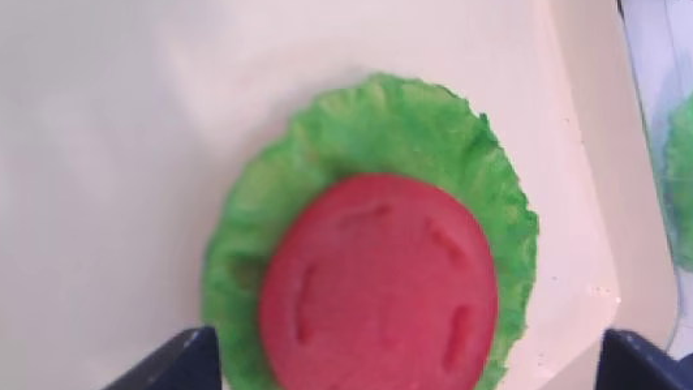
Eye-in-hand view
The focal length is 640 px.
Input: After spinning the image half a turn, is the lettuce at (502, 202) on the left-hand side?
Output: Yes
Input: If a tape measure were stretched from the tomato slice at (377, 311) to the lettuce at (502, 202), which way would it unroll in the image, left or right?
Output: Right
